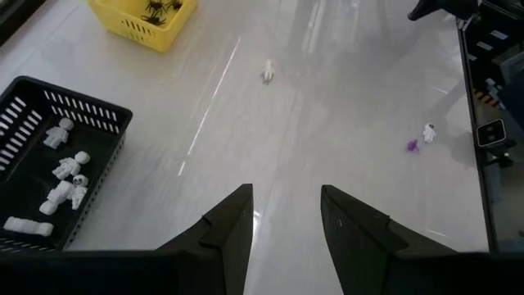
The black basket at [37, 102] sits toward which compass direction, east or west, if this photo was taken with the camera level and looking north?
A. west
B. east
A
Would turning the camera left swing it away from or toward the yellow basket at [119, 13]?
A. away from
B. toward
B
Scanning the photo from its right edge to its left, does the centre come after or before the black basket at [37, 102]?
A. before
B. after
A
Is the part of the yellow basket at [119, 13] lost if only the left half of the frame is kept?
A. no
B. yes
A
